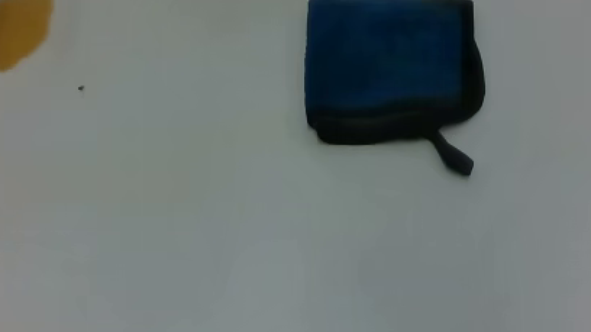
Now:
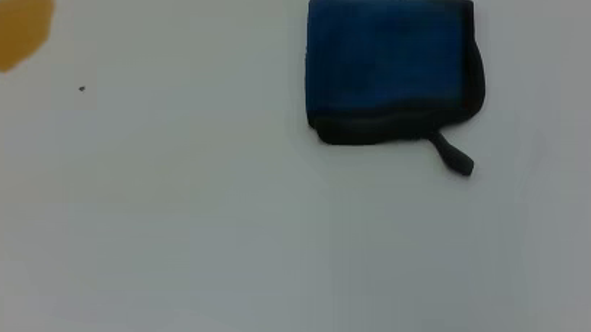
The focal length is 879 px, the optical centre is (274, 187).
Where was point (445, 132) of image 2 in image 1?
[444, 132]
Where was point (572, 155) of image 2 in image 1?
[572, 155]
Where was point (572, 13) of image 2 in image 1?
[572, 13]
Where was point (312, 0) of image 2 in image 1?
[311, 0]
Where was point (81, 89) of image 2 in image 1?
[80, 88]
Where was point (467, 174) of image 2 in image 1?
[466, 174]
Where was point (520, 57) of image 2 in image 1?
[520, 56]
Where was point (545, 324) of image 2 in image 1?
[544, 324]
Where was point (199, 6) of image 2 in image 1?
[198, 6]
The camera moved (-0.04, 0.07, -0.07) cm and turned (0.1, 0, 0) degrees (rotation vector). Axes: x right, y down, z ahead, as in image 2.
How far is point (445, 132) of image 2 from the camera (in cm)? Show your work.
In image 1: (444, 132)
Lens distortion: small
With the camera's turn undone = (444, 132) rotated by (-0.1, 0, 0) degrees = (444, 134)
Shift in y = 134 - 132 = 2 px, too small to triangulate
Depth ≈ 56.9 cm
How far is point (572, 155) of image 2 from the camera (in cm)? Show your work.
In image 1: (572, 155)
Lens distortion: small
With the camera's turn undone = (572, 155) rotated by (-0.1, 0, 0) degrees = (572, 157)
Shift in y = 157 - 155 = 2 px, too small to triangulate
Depth ≈ 55.9 cm
